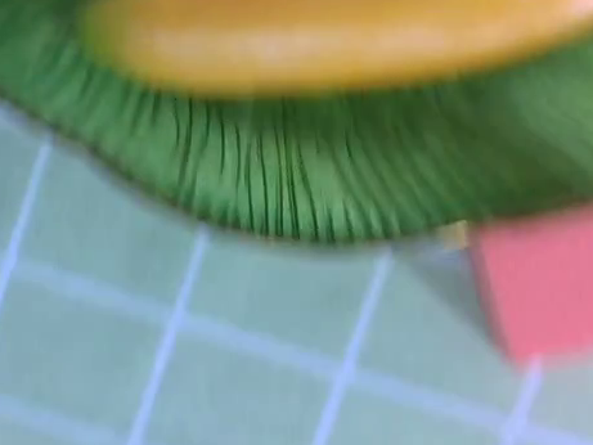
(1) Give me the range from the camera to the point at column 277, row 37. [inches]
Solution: 11 inches
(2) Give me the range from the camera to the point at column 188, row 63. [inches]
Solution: 11 inches
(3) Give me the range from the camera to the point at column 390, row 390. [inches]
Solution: 12 inches
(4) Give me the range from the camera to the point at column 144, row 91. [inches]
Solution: 11 inches
